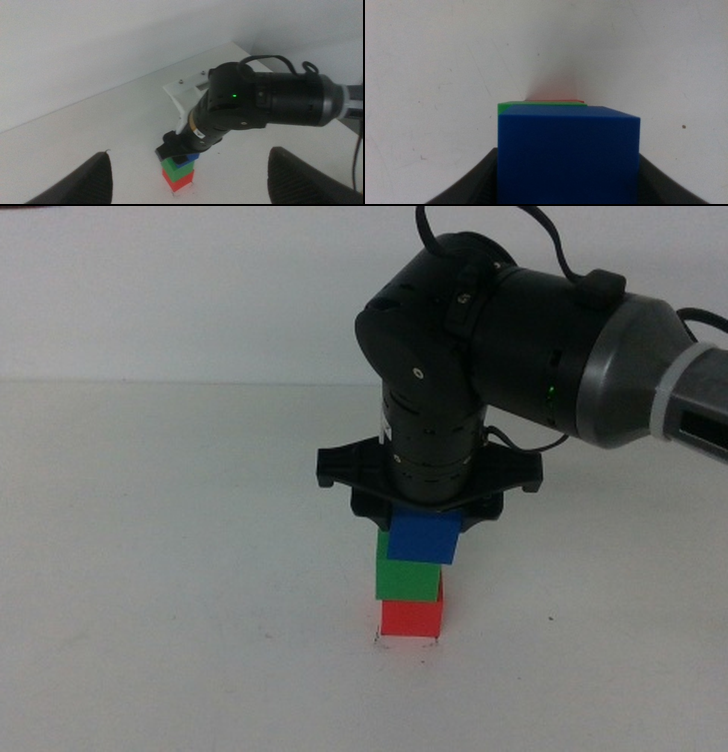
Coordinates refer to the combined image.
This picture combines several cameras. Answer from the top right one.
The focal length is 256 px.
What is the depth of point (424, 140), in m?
0.23
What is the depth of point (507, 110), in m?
0.12
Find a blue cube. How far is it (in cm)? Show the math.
Location: (569, 153)
Endpoints: (497, 151), (638, 151)
Apparent size = 638 - 497 = 141 px
True size ≈ 5.4 cm
Distance from the camera = focal length * true size / apparent size = 256 * 5.4 / 141 = 9.8 cm
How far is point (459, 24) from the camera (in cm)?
23.5
